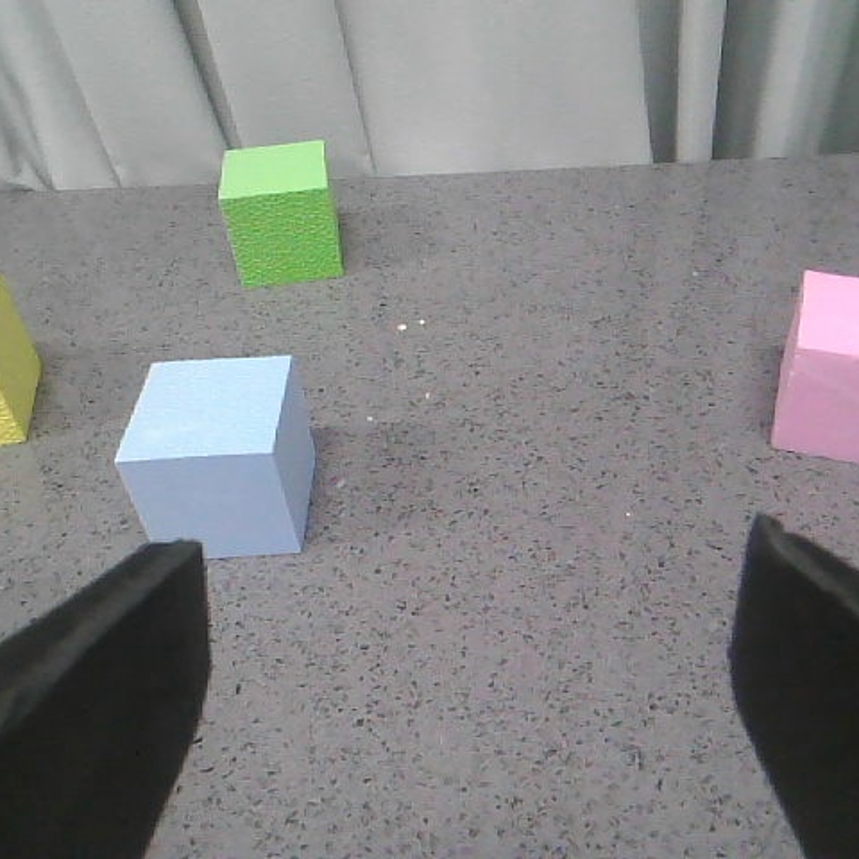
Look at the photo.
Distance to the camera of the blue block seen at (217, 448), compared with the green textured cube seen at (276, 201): closer.
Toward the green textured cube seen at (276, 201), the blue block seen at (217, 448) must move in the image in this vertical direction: up.
